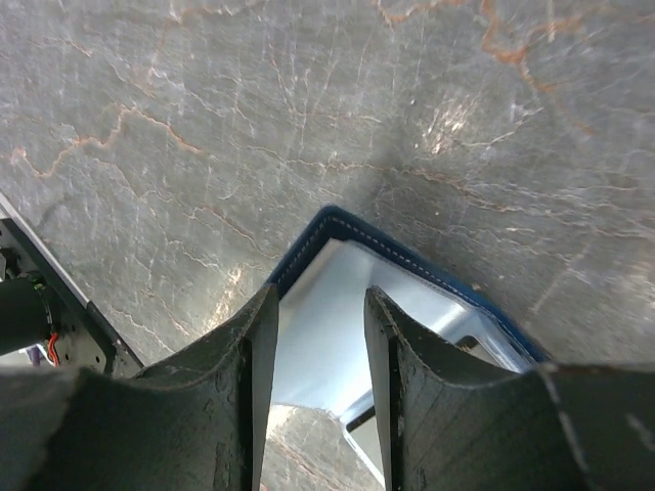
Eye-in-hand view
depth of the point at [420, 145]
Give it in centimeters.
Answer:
16.5 centimeters
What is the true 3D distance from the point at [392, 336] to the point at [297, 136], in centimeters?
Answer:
12.9 centimeters
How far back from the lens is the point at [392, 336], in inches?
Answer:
3.7 inches
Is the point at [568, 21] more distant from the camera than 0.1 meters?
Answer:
yep
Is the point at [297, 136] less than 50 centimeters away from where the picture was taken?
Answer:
yep
